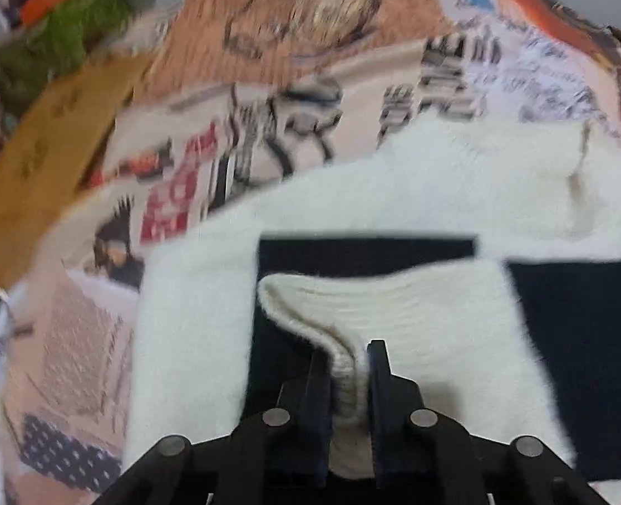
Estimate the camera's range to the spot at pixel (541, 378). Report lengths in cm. I'd estimate 10.8 cm.
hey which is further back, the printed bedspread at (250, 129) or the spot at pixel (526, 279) The printed bedspread at (250, 129) sits farther back.
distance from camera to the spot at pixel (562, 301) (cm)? About 12.6 cm from the camera.
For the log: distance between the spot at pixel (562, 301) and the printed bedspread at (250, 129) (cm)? 27.4 cm
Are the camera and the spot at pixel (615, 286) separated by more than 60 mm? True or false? True
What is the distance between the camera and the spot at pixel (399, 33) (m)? Somewhere near 0.331 m.
